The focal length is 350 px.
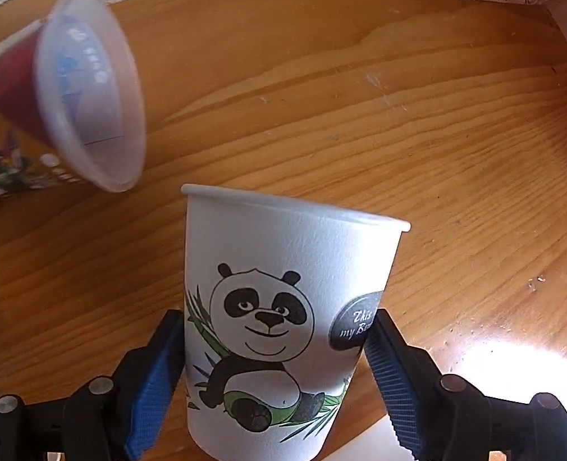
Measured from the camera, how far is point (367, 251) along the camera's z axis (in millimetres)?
83

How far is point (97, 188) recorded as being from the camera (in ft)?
0.527

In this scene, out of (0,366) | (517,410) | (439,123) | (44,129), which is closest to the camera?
(517,410)

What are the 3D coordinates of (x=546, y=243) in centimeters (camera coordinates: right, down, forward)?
(20.3, 1.1, 21.0)

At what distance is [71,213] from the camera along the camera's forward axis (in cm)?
15.7

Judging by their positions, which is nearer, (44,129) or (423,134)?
(44,129)

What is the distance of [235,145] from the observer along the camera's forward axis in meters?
0.175

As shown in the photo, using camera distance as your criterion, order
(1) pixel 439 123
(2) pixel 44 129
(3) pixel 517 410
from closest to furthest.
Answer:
(3) pixel 517 410
(2) pixel 44 129
(1) pixel 439 123

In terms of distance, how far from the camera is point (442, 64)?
0.669 ft

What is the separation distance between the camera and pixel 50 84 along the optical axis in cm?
8.6

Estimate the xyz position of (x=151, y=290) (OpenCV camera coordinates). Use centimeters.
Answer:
(-6.5, 3.0, 16.2)

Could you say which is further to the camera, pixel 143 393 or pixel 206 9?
pixel 206 9

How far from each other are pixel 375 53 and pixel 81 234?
20.4 centimetres

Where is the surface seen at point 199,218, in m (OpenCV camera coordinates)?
(-0.021, -0.003, 0.087)

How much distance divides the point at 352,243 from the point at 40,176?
0.116 meters

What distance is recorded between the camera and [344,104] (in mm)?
187

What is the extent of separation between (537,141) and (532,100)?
38mm

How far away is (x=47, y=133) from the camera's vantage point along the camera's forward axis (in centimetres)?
9.4

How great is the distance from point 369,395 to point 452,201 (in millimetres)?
125

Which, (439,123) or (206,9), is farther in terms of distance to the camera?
(439,123)

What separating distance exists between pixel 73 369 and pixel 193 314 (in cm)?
11.8

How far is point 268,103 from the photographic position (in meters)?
0.180

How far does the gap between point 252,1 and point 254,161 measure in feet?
0.360
